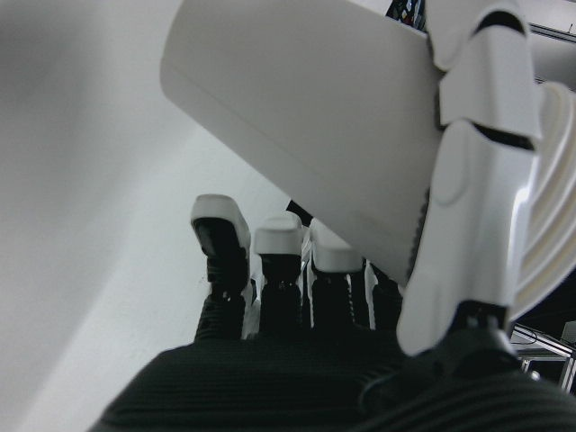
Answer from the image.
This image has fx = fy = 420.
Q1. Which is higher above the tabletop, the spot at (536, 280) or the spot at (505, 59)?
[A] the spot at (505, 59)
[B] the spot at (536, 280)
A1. [B] the spot at (536, 280)

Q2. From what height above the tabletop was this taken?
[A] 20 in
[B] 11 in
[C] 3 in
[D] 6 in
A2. [D] 6 in

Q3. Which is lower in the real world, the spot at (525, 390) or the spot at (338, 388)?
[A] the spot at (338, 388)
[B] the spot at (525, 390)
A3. [A] the spot at (338, 388)

